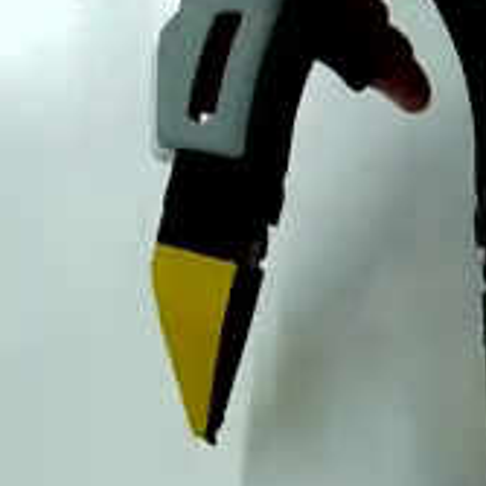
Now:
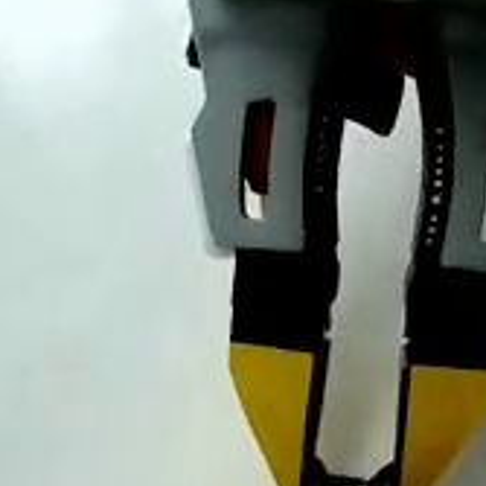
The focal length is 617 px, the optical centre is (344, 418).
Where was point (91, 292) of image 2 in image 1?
[59, 284]
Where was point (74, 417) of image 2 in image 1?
[40, 404]
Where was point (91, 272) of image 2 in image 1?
[59, 265]
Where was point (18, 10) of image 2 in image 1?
out of view
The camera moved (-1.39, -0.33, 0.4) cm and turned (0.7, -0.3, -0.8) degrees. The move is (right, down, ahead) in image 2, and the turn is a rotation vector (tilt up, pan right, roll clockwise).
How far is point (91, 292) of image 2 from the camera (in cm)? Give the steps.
In image 1: (59, 284)
Lens distortion: too large to triangulate
Depth ≈ 21.6 cm
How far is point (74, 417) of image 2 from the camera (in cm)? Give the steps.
In image 1: (40, 404)
Lens distortion: too large to triangulate
Depth ≈ 19.2 cm
